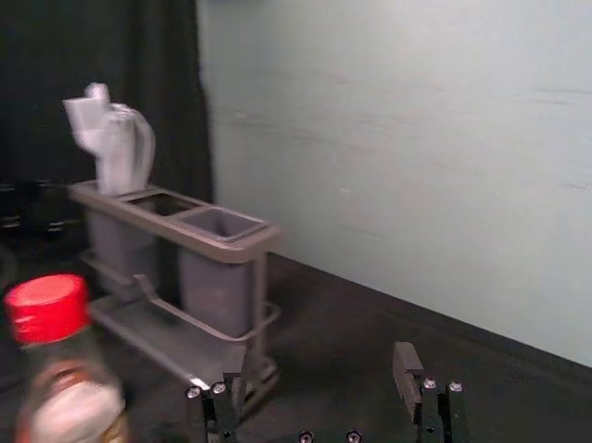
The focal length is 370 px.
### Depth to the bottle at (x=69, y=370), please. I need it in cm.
The depth is 19 centimetres.

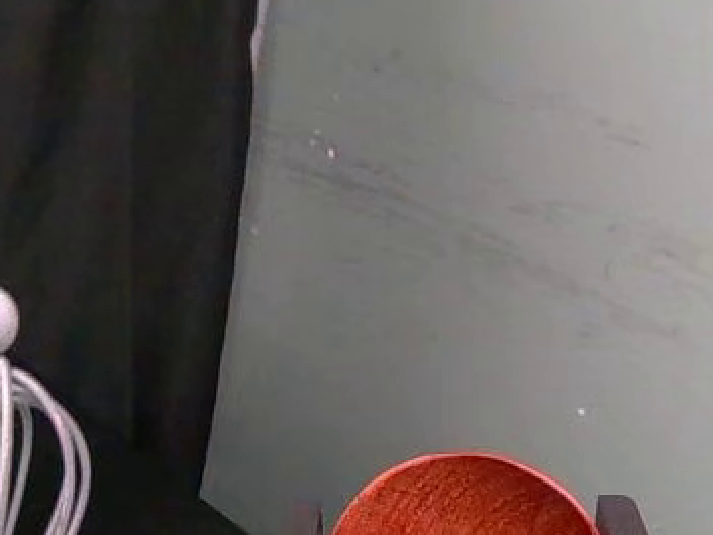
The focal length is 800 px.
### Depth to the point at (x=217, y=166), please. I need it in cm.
The depth is 84 centimetres.

